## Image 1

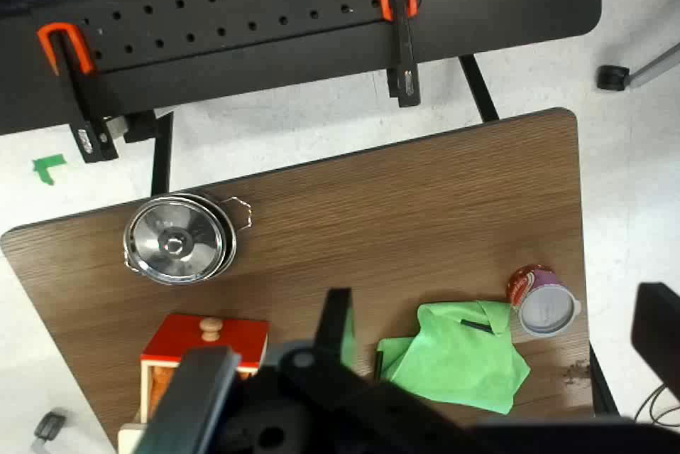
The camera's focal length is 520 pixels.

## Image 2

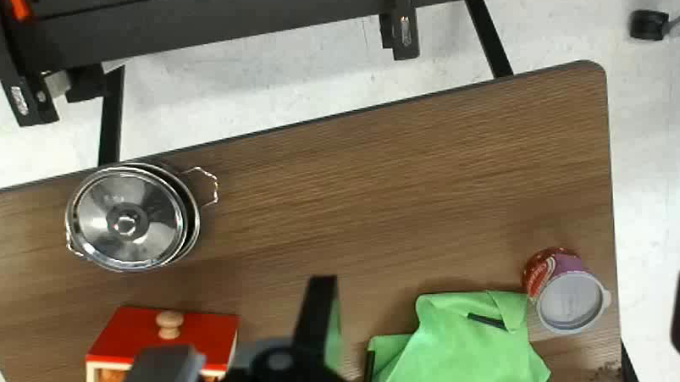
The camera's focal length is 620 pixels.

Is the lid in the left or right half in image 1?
Left.
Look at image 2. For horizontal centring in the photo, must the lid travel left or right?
Right.
